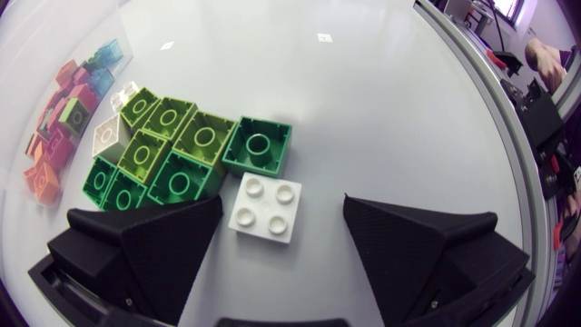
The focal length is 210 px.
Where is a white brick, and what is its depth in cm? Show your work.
Position in the image: (266, 208)
Endpoints: (236, 199), (296, 214)
Span in pixels = √((296 − 236)² + (214 − 199)²) = 62 px
Physical span ≈ 3.1 cm
Depth = focal length × physical span / span in pixels = 210 × 3.1 / 62 = 10.5 cm
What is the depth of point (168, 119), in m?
0.129
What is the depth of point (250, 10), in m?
0.247
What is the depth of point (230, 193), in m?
0.121
